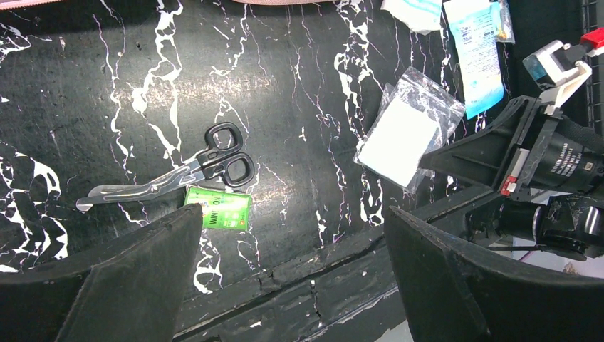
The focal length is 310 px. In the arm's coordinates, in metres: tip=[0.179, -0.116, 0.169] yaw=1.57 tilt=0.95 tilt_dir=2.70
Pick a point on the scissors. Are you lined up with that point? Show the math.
Scissors: pixel (192, 168)
Where the gripper would land, going straight down: (206, 185)
Gap right in the picture ~ -0.012 m
Gap up in the picture ~ 0.016 m
Picture right, in the arm's axes = (cos(yaw), sin(yaw)) = (cos(1.57), sin(1.57)) = (0.001, 1.000)
Picture up, in the arm's axes = (-sin(yaw), cos(yaw)) = (-1.000, 0.001)
Move = gap right * picture right + gap up * picture up = -0.012 * (0.001, 1.000) + 0.016 * (-1.000, 0.001) = (-0.016, -0.012) m
Target = tip + move = (0.179, -0.116) + (-0.016, -0.012) = (0.163, -0.128) m
Length of the move = sqrt((-0.016)**2 + (-0.012)**2) = 0.02000 m
Lined up (within 0.02 m)? 0.02000 >= 0.02, so no
